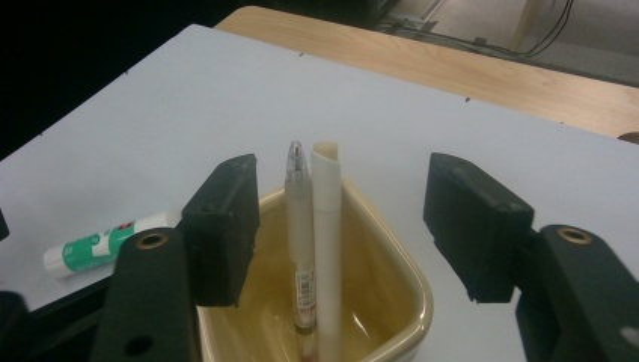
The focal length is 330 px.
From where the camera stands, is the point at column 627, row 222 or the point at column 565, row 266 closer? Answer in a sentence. That's the point at column 565, row 266.
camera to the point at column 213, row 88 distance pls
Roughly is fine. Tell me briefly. Around 38 cm.
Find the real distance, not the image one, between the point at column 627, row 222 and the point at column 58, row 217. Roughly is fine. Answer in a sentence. That's roughly 46 cm.
